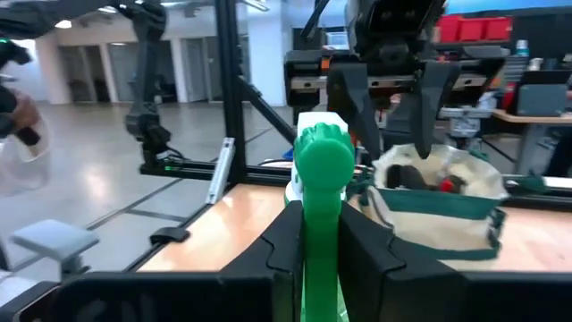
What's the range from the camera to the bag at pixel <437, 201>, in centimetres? 24.4 cm
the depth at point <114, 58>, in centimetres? 485.4 cm
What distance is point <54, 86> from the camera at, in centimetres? 464.5 cm
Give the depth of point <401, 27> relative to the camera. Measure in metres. 0.233 m
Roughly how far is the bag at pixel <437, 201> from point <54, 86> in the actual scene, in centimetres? 602.5 cm
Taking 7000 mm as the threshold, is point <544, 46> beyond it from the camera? no
